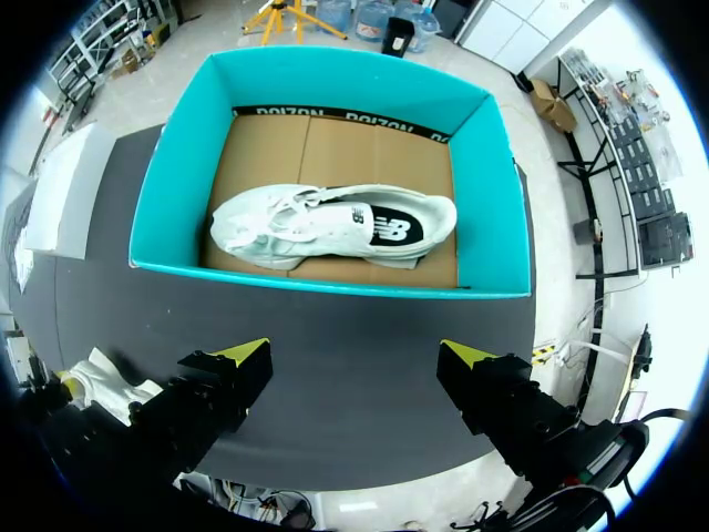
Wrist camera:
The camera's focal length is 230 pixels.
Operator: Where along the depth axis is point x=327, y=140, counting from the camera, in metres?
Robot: 0.34 metres
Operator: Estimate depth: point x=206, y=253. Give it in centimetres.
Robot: 29 centimetres
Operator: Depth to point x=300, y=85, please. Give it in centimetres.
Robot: 26 centimetres
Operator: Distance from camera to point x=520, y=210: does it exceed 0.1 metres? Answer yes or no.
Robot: Yes
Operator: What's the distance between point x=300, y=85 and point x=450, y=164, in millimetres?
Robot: 281 millimetres
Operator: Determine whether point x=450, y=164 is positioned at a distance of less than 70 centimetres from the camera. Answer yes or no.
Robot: Yes
